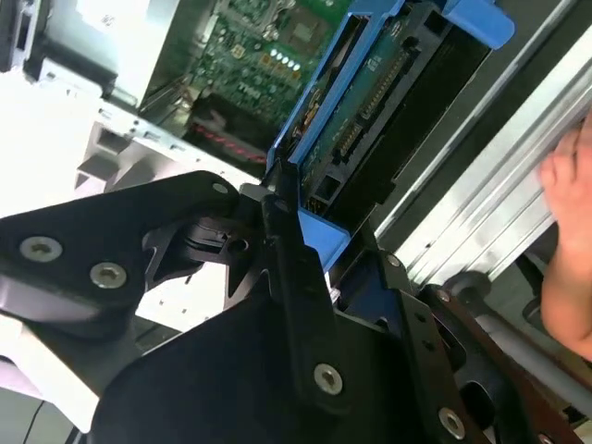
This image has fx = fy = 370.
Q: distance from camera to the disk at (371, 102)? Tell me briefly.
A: Looks like 11.6 cm.
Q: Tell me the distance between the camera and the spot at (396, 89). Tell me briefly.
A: About 11.2 cm.
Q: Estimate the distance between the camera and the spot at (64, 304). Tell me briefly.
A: 6.1 cm or so.
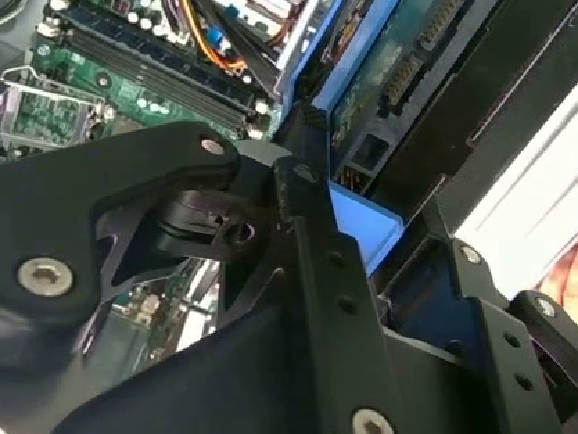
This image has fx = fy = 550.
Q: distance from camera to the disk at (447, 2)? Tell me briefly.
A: Looks like 10.9 cm.
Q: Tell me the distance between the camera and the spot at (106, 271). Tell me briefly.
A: About 9.4 cm.
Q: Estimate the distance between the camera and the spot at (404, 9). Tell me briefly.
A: 12.3 cm or so.
